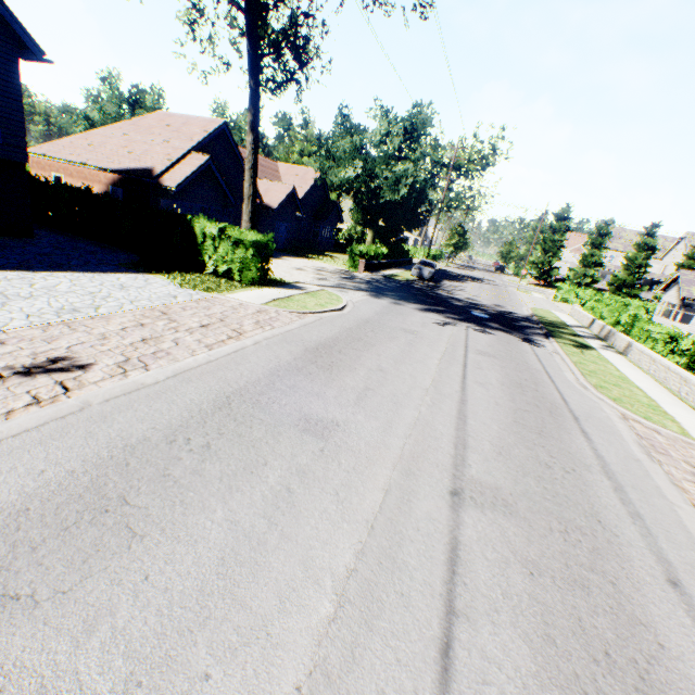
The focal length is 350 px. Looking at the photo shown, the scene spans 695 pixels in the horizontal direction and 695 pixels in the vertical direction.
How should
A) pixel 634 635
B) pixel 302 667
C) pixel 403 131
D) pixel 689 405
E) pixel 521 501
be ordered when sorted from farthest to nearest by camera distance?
1. pixel 403 131
2. pixel 689 405
3. pixel 521 501
4. pixel 634 635
5. pixel 302 667

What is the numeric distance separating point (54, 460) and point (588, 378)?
45.3 ft

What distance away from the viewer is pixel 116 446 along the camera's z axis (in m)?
4.53

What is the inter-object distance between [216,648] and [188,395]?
3.99 metres

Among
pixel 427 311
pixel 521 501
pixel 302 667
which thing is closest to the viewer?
pixel 302 667

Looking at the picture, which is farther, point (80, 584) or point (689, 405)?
point (689, 405)

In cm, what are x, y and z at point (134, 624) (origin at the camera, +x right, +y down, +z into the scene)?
(-170, 221, 277)

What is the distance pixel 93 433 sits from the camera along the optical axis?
4664 mm

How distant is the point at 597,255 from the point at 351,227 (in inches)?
1436

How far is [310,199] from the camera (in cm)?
3597

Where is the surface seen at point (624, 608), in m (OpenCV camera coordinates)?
(3.04, 2.86, 3.80)

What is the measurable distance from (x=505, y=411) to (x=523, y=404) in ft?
3.06

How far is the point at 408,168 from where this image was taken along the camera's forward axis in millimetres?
30203

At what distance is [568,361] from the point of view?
1339 cm

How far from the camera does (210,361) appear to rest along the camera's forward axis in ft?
24.3

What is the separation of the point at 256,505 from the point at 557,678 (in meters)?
3.26

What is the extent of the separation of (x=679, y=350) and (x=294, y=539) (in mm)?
17075

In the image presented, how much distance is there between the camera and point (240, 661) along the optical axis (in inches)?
106

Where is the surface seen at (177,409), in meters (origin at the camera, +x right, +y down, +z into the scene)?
(-2.71, 1.00, 5.55)

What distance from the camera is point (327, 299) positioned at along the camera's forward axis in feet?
49.4

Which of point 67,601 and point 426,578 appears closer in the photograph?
point 67,601

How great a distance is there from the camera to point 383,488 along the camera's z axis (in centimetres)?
484

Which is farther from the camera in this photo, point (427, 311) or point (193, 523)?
point (427, 311)
